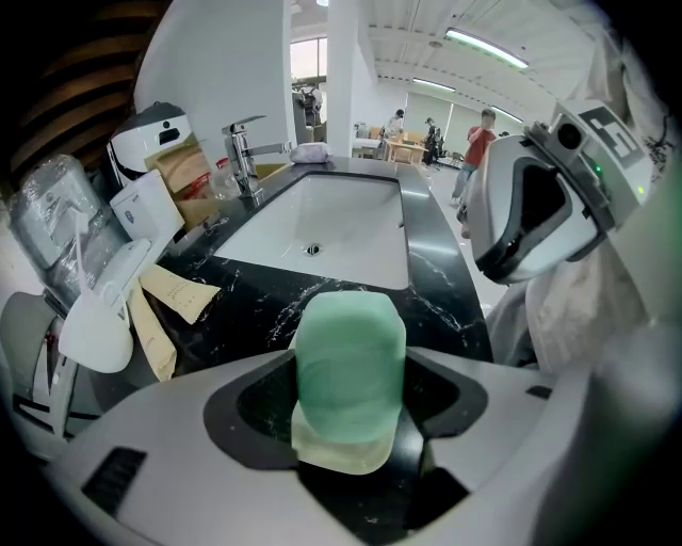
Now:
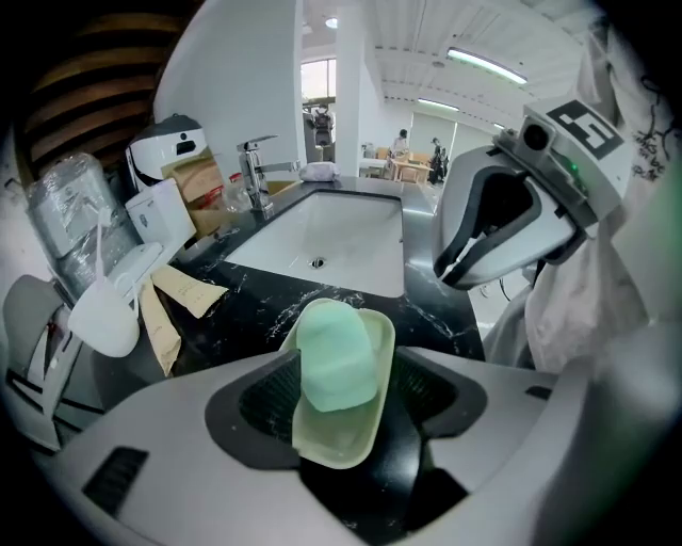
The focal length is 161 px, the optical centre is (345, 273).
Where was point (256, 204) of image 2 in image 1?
[245, 190]
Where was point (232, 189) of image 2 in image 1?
[220, 175]
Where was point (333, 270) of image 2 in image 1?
[329, 257]
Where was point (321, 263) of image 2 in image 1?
[317, 250]
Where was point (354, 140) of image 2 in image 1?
[346, 120]
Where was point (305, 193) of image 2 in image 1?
[296, 176]
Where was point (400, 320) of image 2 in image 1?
[407, 314]
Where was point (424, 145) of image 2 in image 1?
[418, 125]
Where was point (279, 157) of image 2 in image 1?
[268, 139]
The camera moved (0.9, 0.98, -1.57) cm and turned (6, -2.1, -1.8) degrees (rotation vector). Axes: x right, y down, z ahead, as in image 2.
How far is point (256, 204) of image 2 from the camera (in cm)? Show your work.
Match in image 1: (245, 190)
Lens distortion: too large to triangulate
Depth ≈ 38.9 cm
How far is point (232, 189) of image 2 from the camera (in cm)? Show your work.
Match in image 1: (220, 175)
Lens distortion: too large to triangulate
Depth ≈ 89.2 cm
